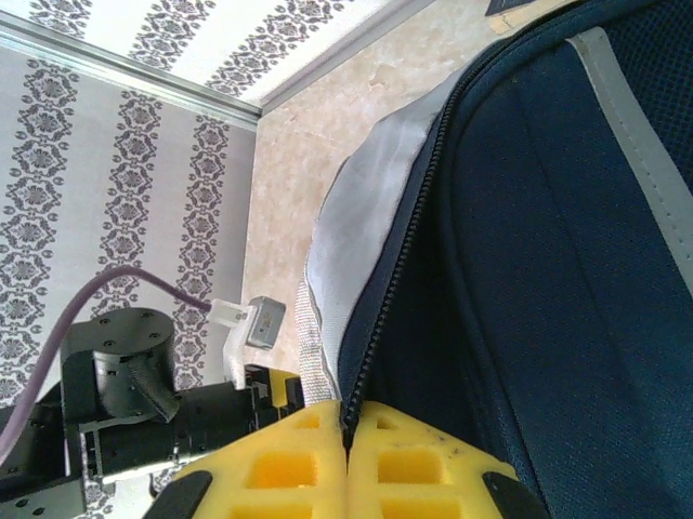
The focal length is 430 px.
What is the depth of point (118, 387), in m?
0.27
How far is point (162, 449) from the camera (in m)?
0.30
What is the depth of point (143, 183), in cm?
76.8
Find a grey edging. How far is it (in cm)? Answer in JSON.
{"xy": [25, 37], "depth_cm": 64.9}
